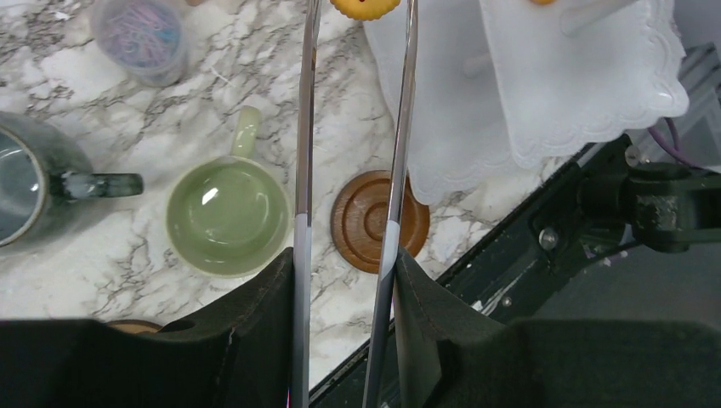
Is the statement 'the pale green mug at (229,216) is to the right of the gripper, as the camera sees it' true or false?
false
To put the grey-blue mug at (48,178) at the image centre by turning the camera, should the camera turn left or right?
left
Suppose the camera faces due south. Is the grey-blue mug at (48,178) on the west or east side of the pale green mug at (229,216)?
east
